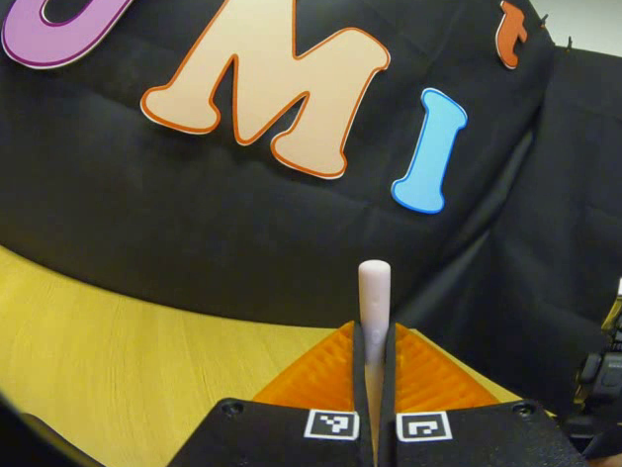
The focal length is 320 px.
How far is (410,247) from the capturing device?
684mm

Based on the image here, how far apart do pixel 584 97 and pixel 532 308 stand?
2.587 ft

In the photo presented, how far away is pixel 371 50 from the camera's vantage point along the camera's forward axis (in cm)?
47.5

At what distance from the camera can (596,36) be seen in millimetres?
613

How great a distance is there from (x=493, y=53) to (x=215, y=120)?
2.427 ft

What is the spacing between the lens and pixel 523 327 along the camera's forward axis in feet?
2.301

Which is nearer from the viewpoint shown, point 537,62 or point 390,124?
point 390,124

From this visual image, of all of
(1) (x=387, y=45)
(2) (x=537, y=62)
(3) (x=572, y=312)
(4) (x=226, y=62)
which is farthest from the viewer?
(2) (x=537, y=62)

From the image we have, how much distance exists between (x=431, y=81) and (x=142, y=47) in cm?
56.4

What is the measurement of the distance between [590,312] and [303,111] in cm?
87.9

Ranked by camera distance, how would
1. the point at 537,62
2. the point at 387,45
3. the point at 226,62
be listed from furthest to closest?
1. the point at 537,62
2. the point at 387,45
3. the point at 226,62

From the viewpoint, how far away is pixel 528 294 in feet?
2.334

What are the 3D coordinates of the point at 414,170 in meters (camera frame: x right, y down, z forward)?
(0.212, -0.146, 0.614)

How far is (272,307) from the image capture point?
603 mm

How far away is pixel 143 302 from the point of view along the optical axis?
0.498 meters

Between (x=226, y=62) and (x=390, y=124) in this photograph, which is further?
(x=390, y=124)

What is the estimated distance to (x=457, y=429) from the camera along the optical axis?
0.059 m

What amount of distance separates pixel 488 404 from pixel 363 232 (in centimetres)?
55.3

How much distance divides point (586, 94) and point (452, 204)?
26.76 inches

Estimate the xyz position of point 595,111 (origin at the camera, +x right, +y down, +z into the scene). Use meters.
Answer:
(0.862, -0.410, 0.608)

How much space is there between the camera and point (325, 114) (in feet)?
1.611

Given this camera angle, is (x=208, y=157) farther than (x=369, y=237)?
No

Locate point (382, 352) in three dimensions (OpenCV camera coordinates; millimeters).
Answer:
(29, 62, 132)
